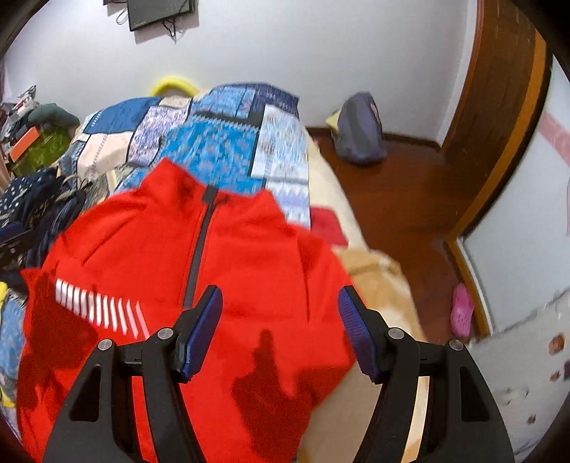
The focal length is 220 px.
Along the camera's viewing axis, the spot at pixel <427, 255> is 841 millimetres out.
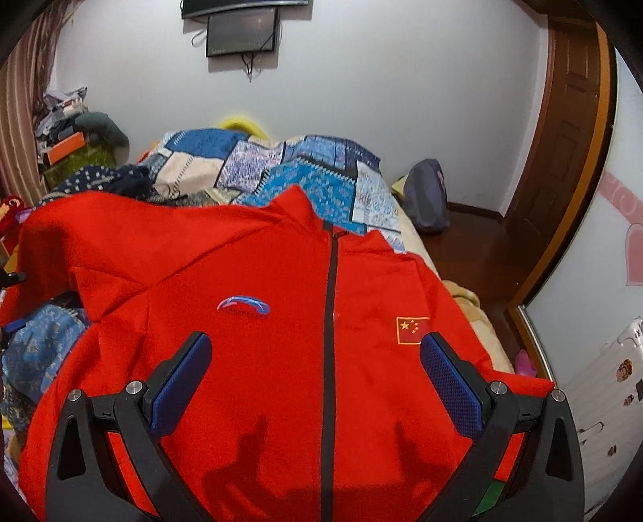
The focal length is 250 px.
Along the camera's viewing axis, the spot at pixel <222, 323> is 235 millimetres out.
